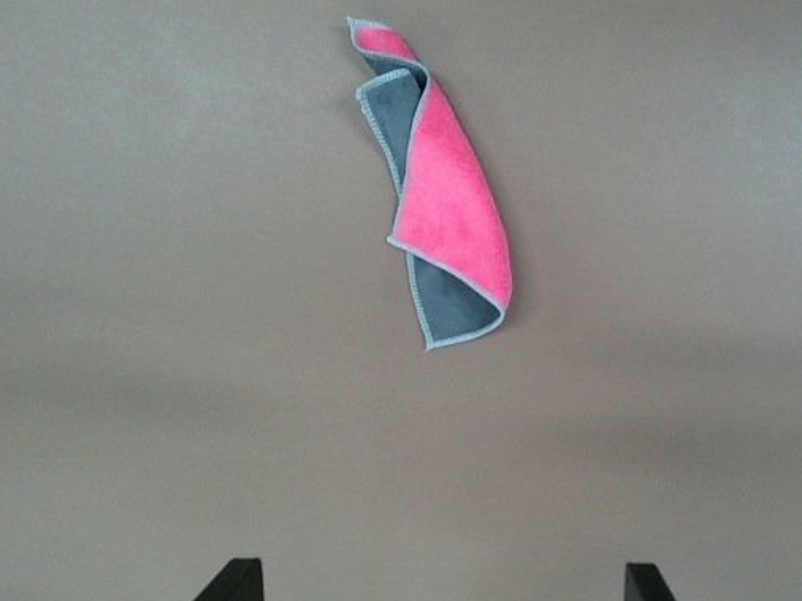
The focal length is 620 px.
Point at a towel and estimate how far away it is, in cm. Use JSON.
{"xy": [449, 230], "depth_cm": 53.2}
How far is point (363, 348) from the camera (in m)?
0.568
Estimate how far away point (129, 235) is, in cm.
53.7
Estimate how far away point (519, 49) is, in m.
0.507
